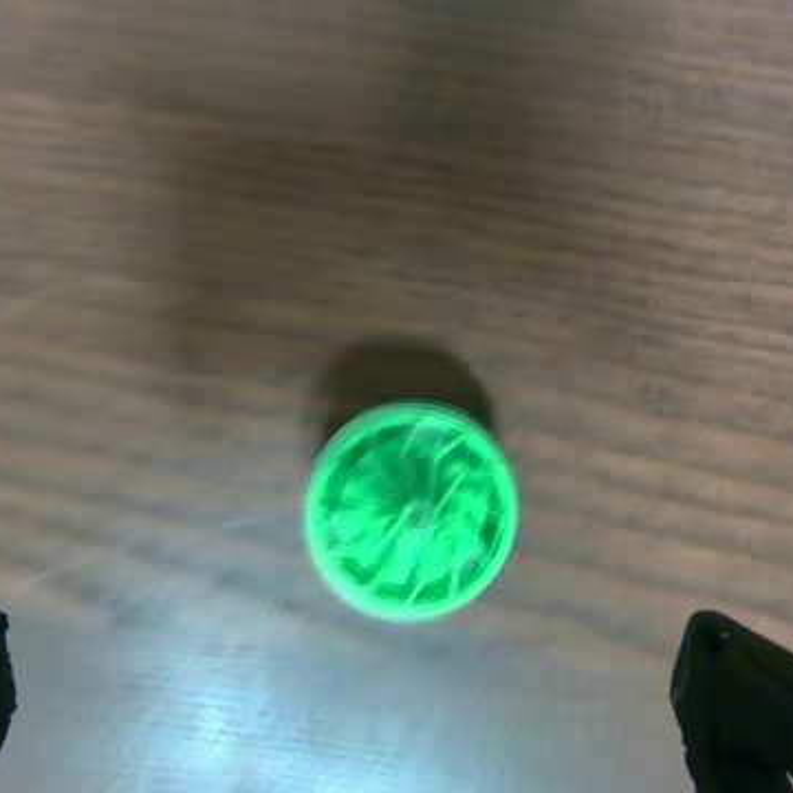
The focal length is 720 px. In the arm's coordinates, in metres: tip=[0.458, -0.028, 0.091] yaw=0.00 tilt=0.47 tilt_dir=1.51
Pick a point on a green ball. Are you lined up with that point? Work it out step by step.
Green ball: at (413, 496)
Where the gripper would land: (320, 543)
Error right in the image ≈ 0.022 m
Error up in the image ≈ 0.011 m
Image right, in the arm's axes = (cos(yaw), sin(yaw)) = (cos(0.00), sin(0.00)) = (1.000, 0.000)
Image up, in the arm's axes = (-sin(yaw), cos(yaw)) = (0.000, 1.000)
Move = error right × image right + error up × image up = 0.022 × (1.000, 0.000) + 0.011 × (0.000, 1.000) = (0.022, 0.011) m
New position = tip + move = (0.458, -0.028) + (0.022, 0.011) = (0.480, -0.017) m
Distance to move = √(0.022² + 0.011²) = 0.025 m
Lined up (within 0.02 m)? 0.025 ≥ 0.02, so no
